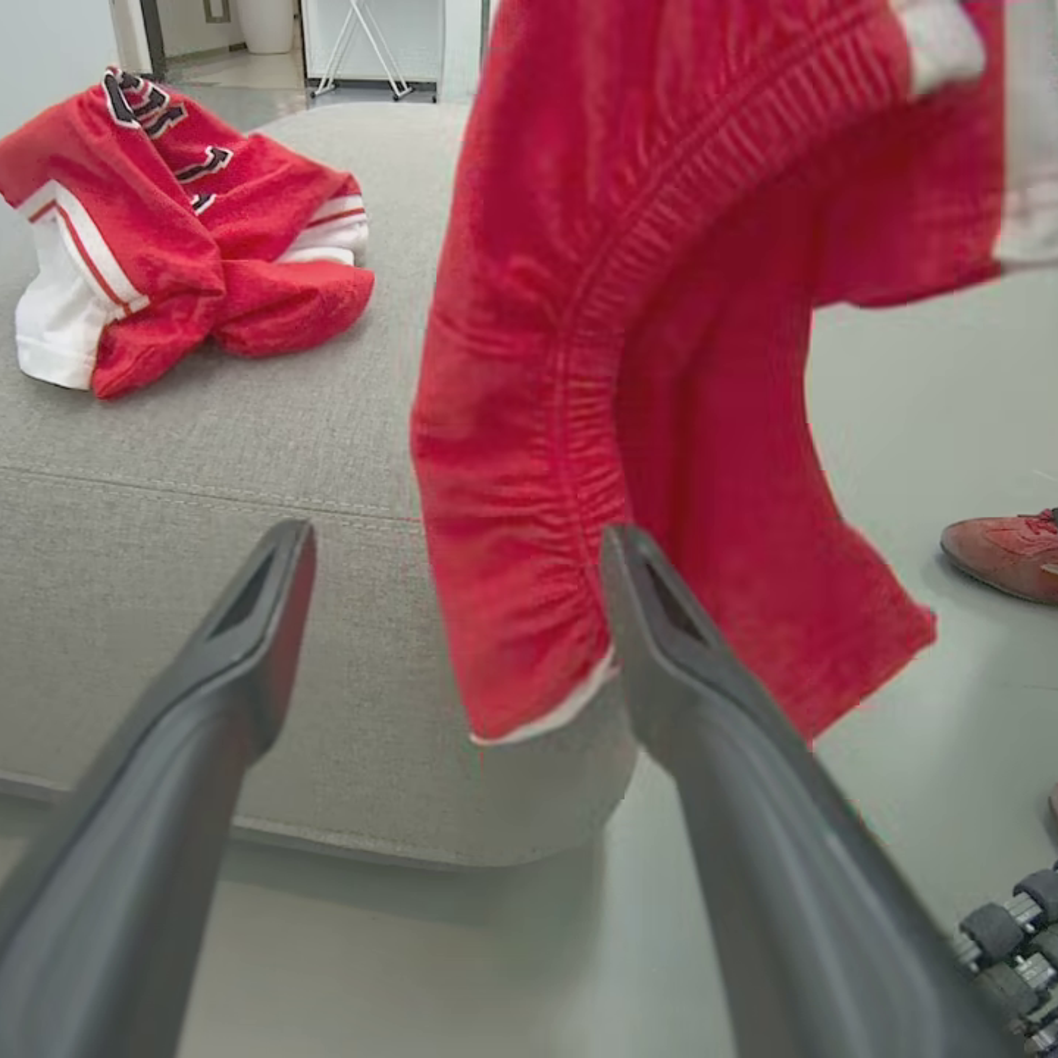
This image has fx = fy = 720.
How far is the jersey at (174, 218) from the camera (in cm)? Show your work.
Actual span ≈ 12.6 cm
Edge pixels: (139, 77), (206, 344)
Apparent span = √((206 - 139)² + (344 - 77)²) = 275 px
Distance = focal length · actual span / apparent span = 720 · 12.6 / 275 = 33.0 cm
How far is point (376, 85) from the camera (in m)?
3.228
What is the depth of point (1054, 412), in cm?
105.9
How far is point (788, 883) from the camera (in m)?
0.059
